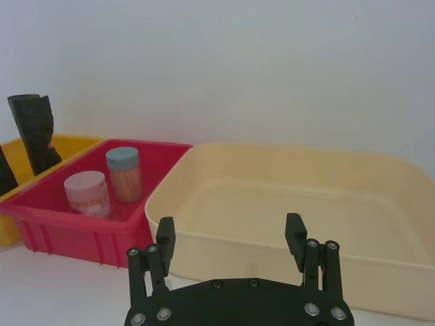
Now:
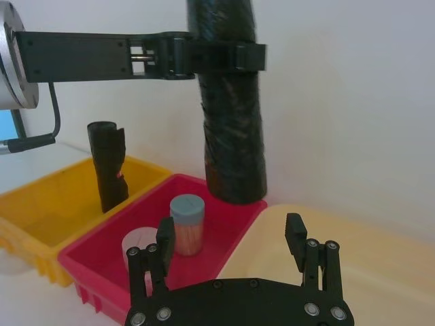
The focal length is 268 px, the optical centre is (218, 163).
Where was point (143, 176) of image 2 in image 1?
[74, 147]
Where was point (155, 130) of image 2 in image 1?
[81, 101]
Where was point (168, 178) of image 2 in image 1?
[101, 143]
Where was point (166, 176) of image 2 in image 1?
[98, 142]
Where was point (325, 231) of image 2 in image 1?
[247, 158]
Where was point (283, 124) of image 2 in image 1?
[200, 77]
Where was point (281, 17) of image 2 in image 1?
out of view
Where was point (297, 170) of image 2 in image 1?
[219, 118]
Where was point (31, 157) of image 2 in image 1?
out of view
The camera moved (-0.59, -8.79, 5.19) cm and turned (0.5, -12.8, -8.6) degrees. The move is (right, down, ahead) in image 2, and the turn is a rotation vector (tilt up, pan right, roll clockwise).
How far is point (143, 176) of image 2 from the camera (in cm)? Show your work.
In image 1: (74, 147)
Lens distortion: small
With the camera's turn undone = (74, 147) rotated by (-0.5, 12.8, 8.6) degrees = (147, 135)
Disparity in y = 135 - 176 = -41 px
Pixels from centre = 135 - 163 = -28 px
Depth = (focal length * move down - pixels from centre * move ahead) / disparity = (268 * (-8.79) - (-28) * 5.19) / (-41) = (-2355.72 - (-145.32)) / (-41) = -2210.4 / (-41) = 53.9 cm
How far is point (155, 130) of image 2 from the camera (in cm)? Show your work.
In image 1: (81, 101)
Lens distortion: small
With the camera's turn undone = (81, 101) rotated by (-0.5, 12.8, 8.6) degrees = (159, 94)
Disparity in y = 94 - 130 = -36 px
Pixels from centre = 94 - 163 = -69 px
Depth = (focal length * move down - pixels from centre * move ahead) / disparity = (268 * (-8.79) - (-69) * 5.19) / (-36) = (-2355.72 - (-358.11)) / (-36) = -1997.61 / (-36) = 55.5 cm
